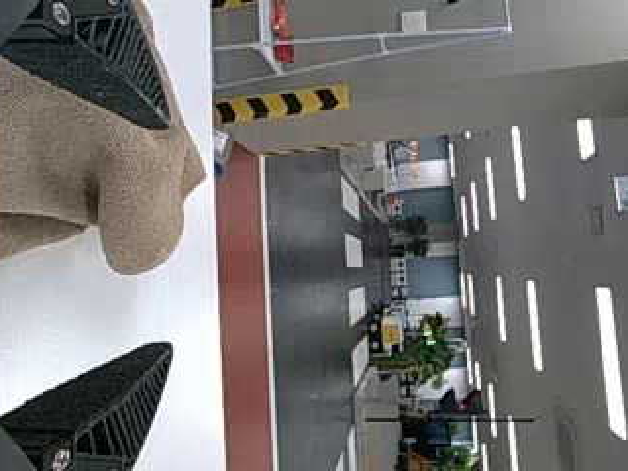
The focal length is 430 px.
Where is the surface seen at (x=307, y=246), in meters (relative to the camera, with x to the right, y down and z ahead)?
(-0.063, 0.111, 4.446)

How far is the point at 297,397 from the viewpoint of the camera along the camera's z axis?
3.693 meters

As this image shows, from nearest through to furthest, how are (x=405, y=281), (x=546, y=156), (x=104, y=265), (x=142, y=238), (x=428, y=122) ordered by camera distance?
(x=142, y=238) < (x=104, y=265) < (x=428, y=122) < (x=546, y=156) < (x=405, y=281)

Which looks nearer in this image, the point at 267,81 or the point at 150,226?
the point at 150,226

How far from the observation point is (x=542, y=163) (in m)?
5.029

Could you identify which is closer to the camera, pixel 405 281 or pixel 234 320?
pixel 234 320

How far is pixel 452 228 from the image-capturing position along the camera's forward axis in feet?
40.868

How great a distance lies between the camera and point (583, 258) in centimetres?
396.9

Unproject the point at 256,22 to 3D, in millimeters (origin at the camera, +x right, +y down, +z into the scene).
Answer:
(-311, -1159, 2324)

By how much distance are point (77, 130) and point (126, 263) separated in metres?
0.102

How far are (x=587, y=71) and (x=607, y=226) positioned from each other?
6.505 feet

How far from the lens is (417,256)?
1308.7 cm

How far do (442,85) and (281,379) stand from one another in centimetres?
242.4

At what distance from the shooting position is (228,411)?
7.926ft

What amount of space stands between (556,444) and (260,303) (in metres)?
4.562

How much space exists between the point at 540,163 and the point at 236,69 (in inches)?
170.10

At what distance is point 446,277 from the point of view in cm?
1265.2

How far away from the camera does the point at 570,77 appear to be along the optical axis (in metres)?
2.024

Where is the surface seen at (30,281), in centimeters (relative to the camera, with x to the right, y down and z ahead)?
(-21.6, 3.5, 33.7)

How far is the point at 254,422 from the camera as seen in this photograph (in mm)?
2754

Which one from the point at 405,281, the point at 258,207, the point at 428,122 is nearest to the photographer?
the point at 428,122

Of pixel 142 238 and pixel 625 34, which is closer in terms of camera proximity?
pixel 142 238

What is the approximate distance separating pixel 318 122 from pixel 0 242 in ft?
7.599
